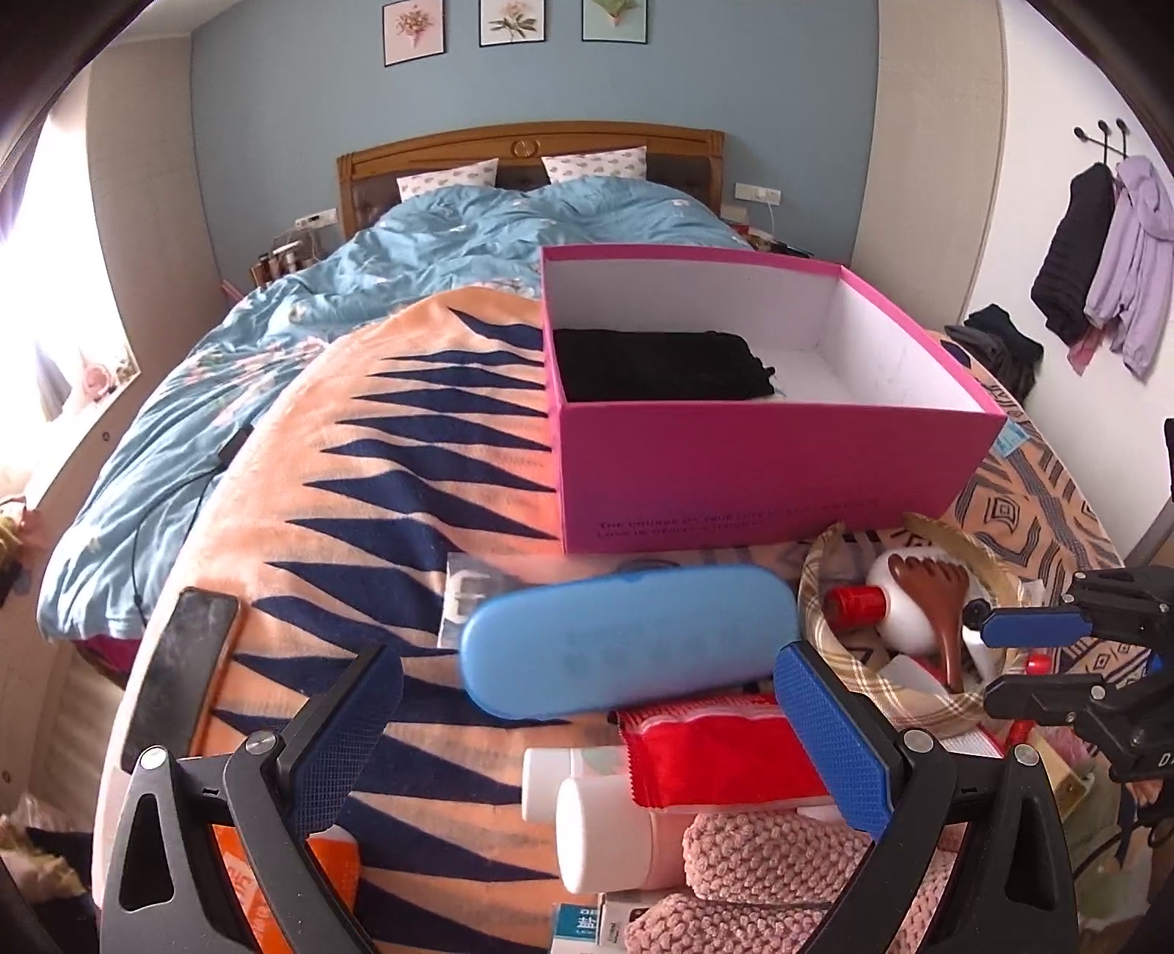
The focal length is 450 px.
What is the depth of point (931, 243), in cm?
128.2
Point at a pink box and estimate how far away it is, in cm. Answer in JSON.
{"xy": [878, 428], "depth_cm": 19.3}
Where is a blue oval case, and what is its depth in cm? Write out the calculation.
Pixel: (601, 643)
Endpoints: (618, 574), (638, 703)
Apparent size = √((638 - 618)² + (703 - 574)²) = 131 px
Real size ≈ 5.5 cm
Distance from the camera = focal length × real size / apparent size = 450 × 5.5 / 131 = 18.9 cm
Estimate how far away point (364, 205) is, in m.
1.530
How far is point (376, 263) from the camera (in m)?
1.095
